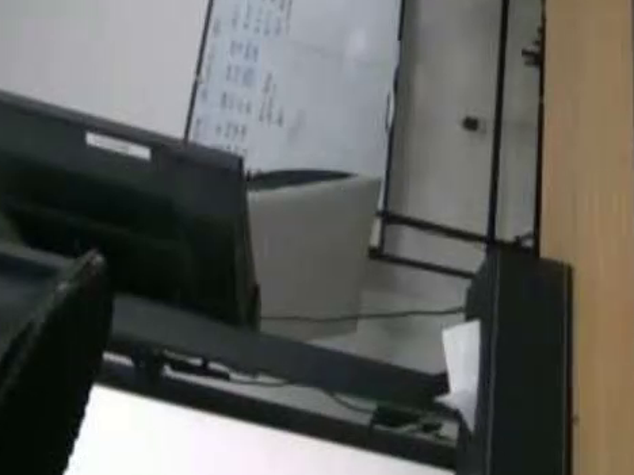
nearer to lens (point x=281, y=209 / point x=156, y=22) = Point x=281, y=209
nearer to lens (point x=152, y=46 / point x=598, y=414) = Point x=598, y=414
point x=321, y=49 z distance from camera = 9.6 feet
